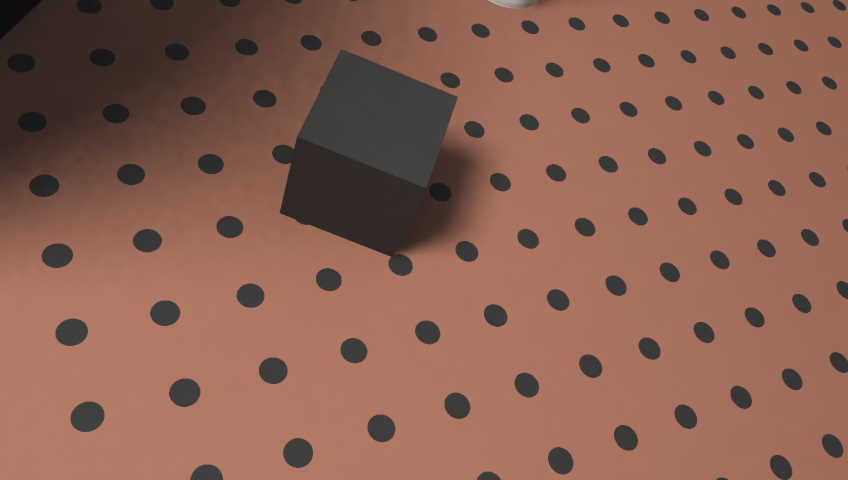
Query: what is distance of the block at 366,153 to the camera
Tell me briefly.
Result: Its depth is about 28.6 cm.
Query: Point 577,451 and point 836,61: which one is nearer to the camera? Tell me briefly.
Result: Pretty sure it's point 577,451.
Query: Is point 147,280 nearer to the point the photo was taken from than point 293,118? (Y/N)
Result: Y
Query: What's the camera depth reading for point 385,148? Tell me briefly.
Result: I'd say 29.0 cm.
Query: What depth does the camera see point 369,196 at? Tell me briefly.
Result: 29.7 cm or so.
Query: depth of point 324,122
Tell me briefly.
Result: That's 28.8 cm.
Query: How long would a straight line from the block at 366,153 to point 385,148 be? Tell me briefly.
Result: About 0.8 cm, straight-line.
